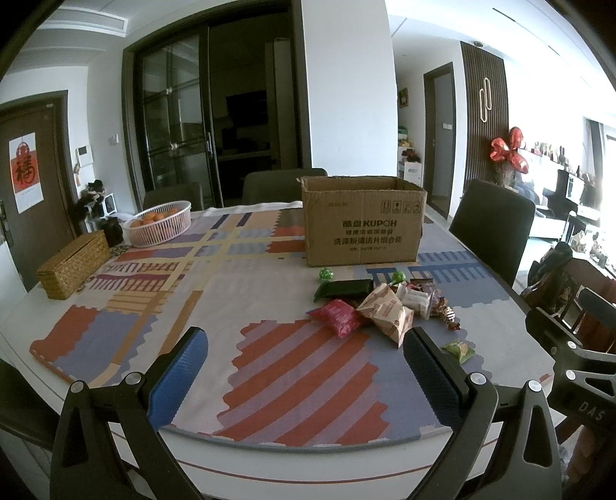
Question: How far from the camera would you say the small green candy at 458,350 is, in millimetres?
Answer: 243

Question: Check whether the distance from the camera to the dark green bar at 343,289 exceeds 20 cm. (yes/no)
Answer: Yes.

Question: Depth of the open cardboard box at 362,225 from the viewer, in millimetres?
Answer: 418

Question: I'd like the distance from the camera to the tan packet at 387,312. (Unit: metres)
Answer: 0.291

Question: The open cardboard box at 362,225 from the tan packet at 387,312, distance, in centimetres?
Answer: 18.3

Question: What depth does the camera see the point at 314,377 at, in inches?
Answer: 10.0

